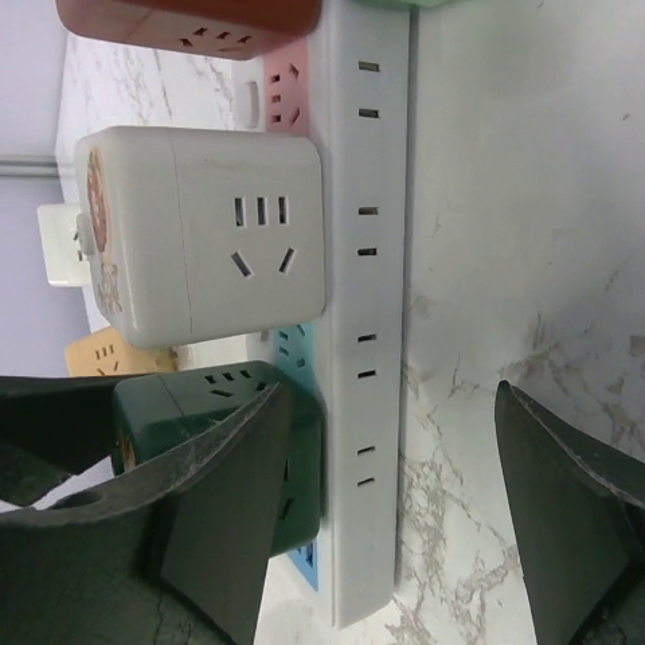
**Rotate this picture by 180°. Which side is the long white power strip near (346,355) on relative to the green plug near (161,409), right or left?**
left

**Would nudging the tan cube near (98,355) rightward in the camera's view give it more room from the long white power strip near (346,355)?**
no

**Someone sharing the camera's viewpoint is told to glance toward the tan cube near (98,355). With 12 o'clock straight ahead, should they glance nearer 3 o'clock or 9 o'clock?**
9 o'clock

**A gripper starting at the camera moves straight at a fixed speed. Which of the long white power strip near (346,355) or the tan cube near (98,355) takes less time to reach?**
the long white power strip

